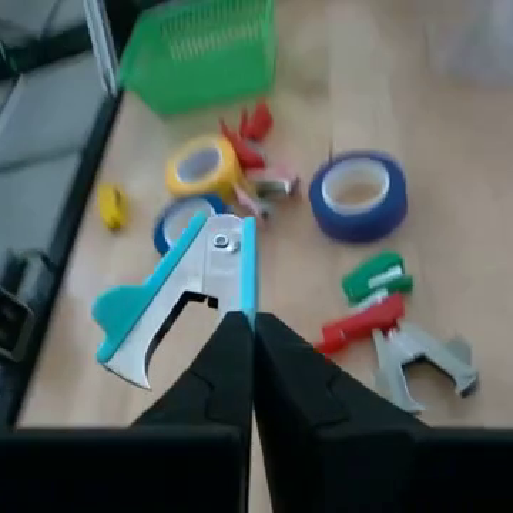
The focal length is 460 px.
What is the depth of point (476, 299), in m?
0.25
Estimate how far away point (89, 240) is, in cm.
41.1
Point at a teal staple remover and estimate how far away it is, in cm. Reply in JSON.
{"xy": [205, 270], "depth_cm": 12.5}
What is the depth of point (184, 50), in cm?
49.9
